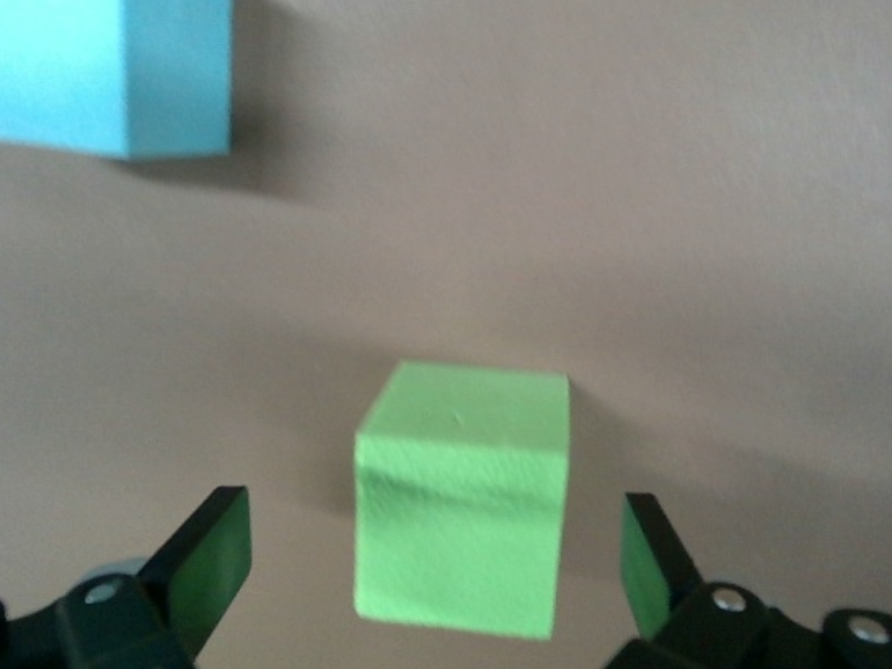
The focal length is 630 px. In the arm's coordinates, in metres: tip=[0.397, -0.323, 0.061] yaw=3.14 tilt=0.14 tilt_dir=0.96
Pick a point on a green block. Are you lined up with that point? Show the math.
Green block: pixel (462, 514)
Where the gripper would land: (441, 502)
Offset right in the picture ≈ 0.005 m
Offset up in the picture ≈ -0.003 m
Picture right, in the arm's axes = (cos(yaw), sin(yaw)) = (cos(3.14), sin(3.14)) = (-1.000, 0.002)
Picture up, in the arm's axes = (-sin(yaw), cos(yaw)) = (-0.002, -1.000)
Move = offset right · picture right + offset up · picture up = 0.005 · (-1.000, 0.002) + (-0.003) · (-0.002, -1.000) = (-0.005, 0.003) m
Target = tip + move = (0.397, -0.323) + (-0.005, 0.003) = (0.392, -0.320) m
Distance to move = √((-0.005)² + 0.003²) = 0.006 m
Lined up (within 0.02 m)? 0.006 < 0.02, so yes
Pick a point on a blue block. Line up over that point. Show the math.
Blue block: pixel (90, 33)
Where the gripper would land: (441, 502)
Offset right in the picture ≈ -0.084 m
Offset up in the picture ≈ 0.126 m
Picture right, in the arm's axes = (cos(yaw), sin(yaw)) = (cos(3.14), sin(3.14)) = (-1.000, 0.002)
Picture up, in the arm's axes = (-sin(yaw), cos(yaw)) = (-0.002, -1.000)
Move = offset right · picture right + offset up · picture up = -0.084 · (-1.000, 0.002) + 0.126 · (-0.002, -1.000) = (0.084, -0.126) m
Target = tip + move = (0.397, -0.323) + (0.084, -0.126) = (0.481, -0.449) m
Distance to move = √(0.084² + (-0.126)²) = 0.151 m
Lined up to begin with (within 0.02 m)? 0.151 ≥ 0.02, so no
